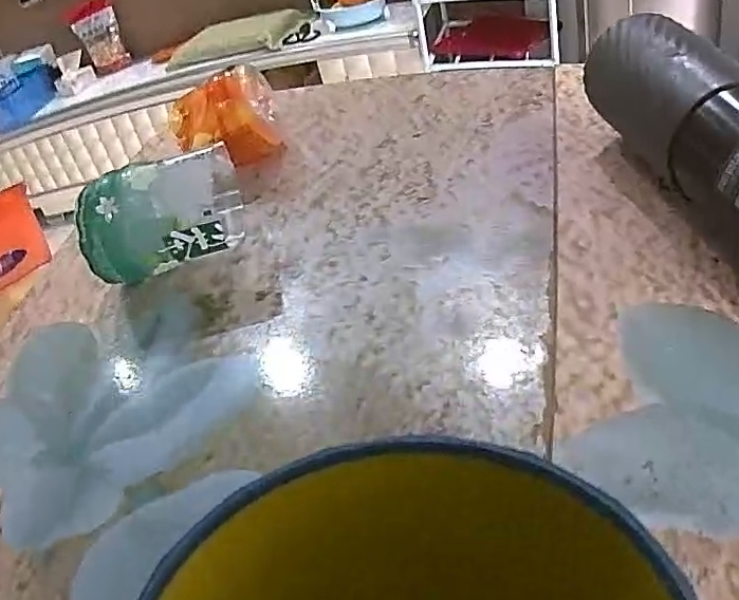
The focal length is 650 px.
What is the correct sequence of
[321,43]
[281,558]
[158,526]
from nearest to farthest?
1. [281,558]
2. [158,526]
3. [321,43]

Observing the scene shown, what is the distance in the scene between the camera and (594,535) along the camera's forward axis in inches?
3.19

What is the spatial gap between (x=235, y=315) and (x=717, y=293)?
0.725ft

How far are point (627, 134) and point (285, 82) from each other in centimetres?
175.4

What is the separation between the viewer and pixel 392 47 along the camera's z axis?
5.258ft

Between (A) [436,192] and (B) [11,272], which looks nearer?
(A) [436,192]

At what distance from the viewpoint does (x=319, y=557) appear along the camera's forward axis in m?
0.10

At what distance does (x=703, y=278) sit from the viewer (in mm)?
264

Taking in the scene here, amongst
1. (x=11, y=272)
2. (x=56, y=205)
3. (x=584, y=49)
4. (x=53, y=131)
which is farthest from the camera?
(x=56, y=205)

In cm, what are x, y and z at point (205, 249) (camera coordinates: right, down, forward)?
(-8.3, -2.8, 32.7)

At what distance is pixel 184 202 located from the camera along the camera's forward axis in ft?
1.01

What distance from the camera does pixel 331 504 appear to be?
0.304 ft

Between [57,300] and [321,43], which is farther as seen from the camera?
[321,43]

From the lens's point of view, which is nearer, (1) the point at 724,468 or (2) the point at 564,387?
(1) the point at 724,468

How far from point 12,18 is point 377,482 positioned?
2539mm

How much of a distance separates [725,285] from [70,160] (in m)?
2.17

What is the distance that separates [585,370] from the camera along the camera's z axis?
238 mm

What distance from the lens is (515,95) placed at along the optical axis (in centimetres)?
43.1

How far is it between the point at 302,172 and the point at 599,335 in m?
0.22

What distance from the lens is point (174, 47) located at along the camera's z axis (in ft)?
6.52

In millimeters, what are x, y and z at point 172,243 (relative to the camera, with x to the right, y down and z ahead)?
(-99, -31, 319)

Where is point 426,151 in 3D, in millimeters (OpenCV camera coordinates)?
(33, -92, 389)

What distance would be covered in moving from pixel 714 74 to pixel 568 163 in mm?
106
